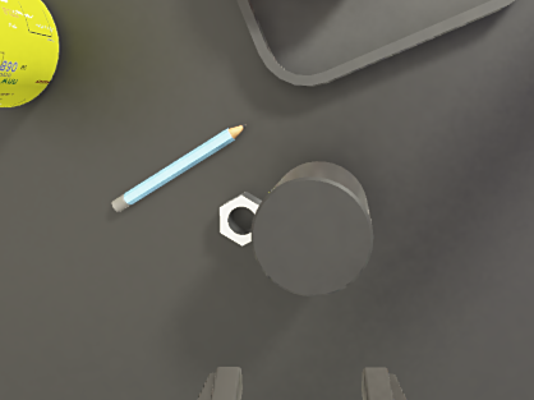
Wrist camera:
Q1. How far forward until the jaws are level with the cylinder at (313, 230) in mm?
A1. 90

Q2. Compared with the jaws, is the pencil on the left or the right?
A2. left

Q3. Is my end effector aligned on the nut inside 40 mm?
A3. no

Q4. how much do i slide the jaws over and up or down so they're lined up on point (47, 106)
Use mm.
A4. left: 155; up: 25

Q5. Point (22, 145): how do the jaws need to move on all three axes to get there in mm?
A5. left: 173; up: 2; forward: 178

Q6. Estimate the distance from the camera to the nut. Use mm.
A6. 287

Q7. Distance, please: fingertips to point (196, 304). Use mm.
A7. 179

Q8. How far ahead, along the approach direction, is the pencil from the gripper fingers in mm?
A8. 159

